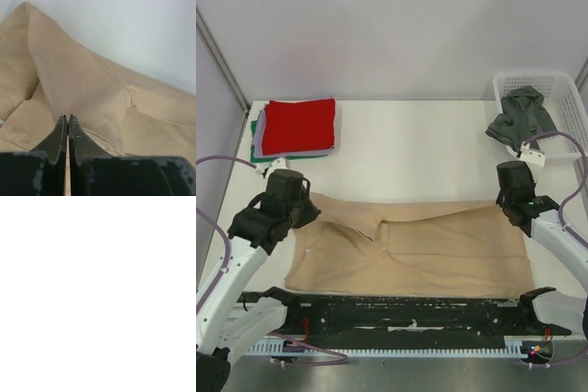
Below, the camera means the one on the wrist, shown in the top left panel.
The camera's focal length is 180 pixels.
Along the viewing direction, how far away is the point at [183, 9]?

around 40.4 cm

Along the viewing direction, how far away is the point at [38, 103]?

around 28.8 cm

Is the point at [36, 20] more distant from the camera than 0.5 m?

no

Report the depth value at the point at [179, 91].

around 42.6 cm

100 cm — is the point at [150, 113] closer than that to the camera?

yes

